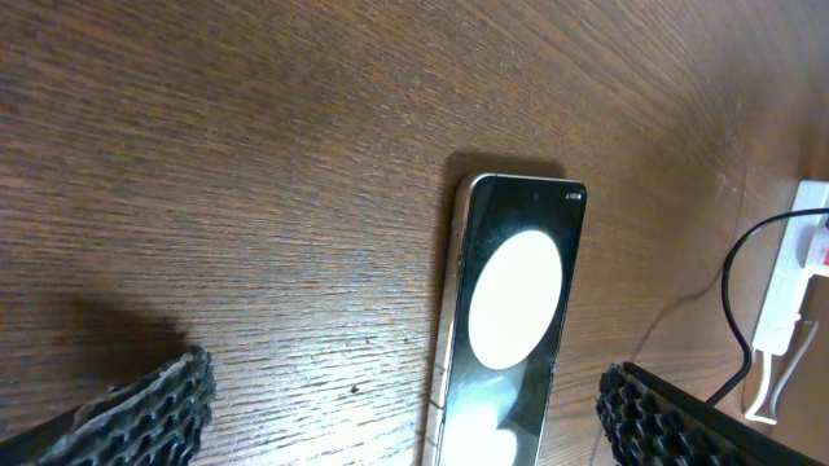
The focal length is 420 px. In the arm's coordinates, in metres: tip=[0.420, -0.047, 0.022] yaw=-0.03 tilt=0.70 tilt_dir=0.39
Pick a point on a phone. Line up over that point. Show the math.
Phone: at (520, 212)
Spot straight below the gripper: (335, 328)
Gap right in the image ≈ 0.070 m
Gap up in the image ≈ 0.030 m
Image right, in the arm's axes = (cos(yaw), sin(yaw)) = (cos(-0.03), sin(-0.03)) = (1.000, -0.030)
Image up, in the arm's axes = (-sin(yaw), cos(yaw)) = (0.030, 1.000)
Move = gap right × image right + gap up × image up = 0.070 × (1.000, -0.030) + 0.030 × (0.030, 1.000) = (0.071, 0.028) m
New position = tip + move = (0.420, -0.047) + (0.071, 0.028) = (0.491, -0.019) m
Length of the move = √(0.071² + 0.028²) = 0.076 m
Lined up to begin with (within 0.02 m)? 0.076 ≥ 0.02, so no
